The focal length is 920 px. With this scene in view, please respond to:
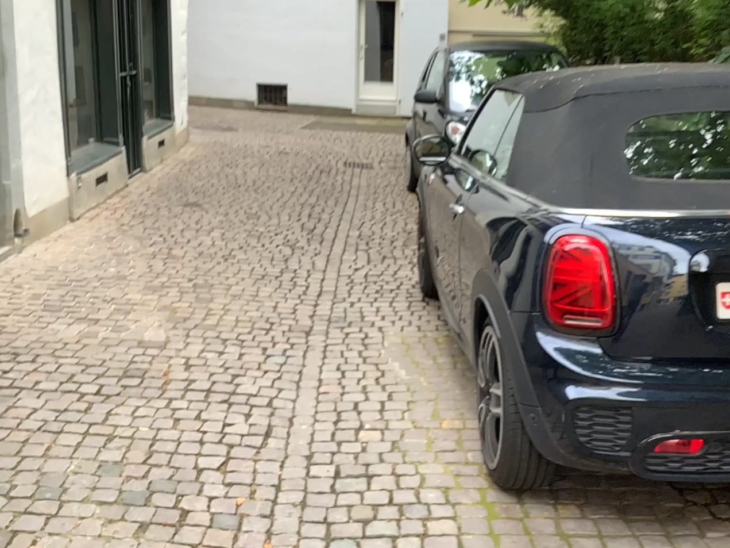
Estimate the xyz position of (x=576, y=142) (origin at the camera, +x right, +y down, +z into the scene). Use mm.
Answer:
(728, -452, 3162)

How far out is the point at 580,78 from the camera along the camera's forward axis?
10.2 feet

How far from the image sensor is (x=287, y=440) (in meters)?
3.50

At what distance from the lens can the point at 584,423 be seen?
272cm

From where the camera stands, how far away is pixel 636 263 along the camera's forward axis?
8.74 ft

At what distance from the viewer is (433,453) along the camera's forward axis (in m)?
3.41

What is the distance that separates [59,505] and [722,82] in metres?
2.50

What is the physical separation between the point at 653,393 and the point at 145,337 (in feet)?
8.87

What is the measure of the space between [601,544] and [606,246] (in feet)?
2.97

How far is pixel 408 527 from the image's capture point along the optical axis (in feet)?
9.54

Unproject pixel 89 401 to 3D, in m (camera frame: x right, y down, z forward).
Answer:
(-1.10, 0.51, 3.72)

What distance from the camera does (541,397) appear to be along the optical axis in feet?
9.34

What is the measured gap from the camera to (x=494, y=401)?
3257mm

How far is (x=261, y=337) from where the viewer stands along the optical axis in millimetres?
4657

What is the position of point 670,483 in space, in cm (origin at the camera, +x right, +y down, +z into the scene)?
(102, 70, 308)
